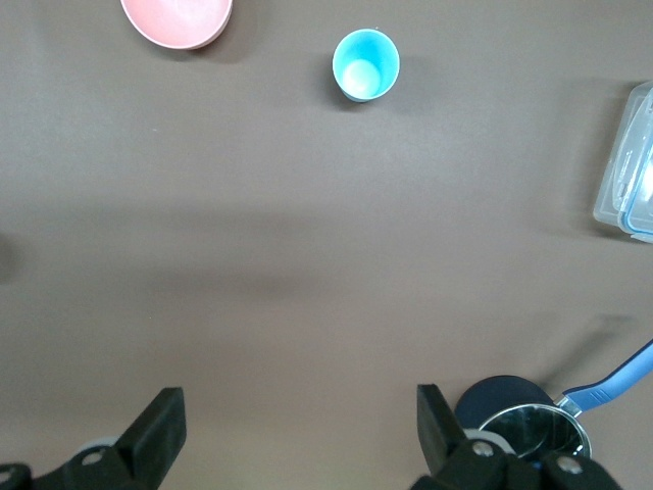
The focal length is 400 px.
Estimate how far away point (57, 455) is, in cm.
64.8
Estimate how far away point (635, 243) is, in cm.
56.4
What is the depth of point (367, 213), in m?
0.562
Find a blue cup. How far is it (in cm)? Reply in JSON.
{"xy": [365, 56], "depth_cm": 50.2}
